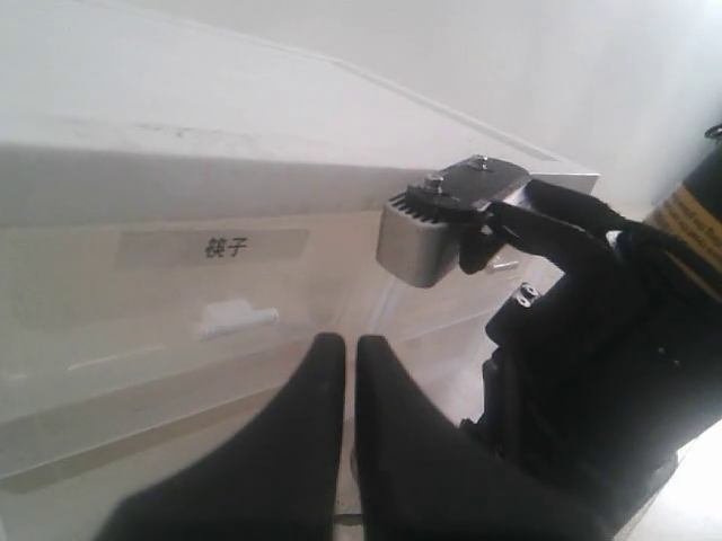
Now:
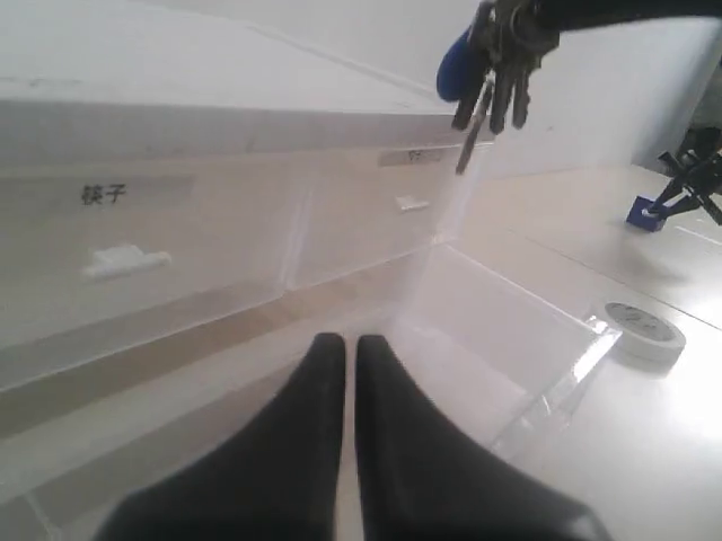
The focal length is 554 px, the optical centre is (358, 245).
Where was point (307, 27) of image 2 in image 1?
[349, 46]
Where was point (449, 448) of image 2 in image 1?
on the gripper
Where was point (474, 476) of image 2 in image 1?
on the gripper
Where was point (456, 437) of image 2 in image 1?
on the gripper
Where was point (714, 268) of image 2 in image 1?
out of view
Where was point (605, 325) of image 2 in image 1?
hidden
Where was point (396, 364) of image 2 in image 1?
on the gripper
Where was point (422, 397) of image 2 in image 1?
on the gripper
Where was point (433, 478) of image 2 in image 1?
on the gripper
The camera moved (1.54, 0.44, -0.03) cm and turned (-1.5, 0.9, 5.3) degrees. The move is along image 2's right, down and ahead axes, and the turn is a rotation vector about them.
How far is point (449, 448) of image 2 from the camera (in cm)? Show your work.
In image 1: it moves with the camera, so can't triangulate
Estimated depth ≈ 7.2 cm
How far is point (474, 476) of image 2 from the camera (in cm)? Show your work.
In image 1: it moves with the camera, so can't triangulate
Estimated depth ≈ 6.4 cm
